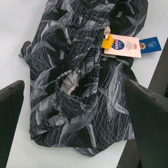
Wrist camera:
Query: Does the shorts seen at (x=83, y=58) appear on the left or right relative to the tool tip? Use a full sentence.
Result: The shorts seen at (x=83, y=58) is positioned to the gripper's right.
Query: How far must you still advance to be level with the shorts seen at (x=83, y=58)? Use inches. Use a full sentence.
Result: Moving straight along its axis, the tool tip reaches the level of the shorts seen at (x=83, y=58) after 4.8 in.
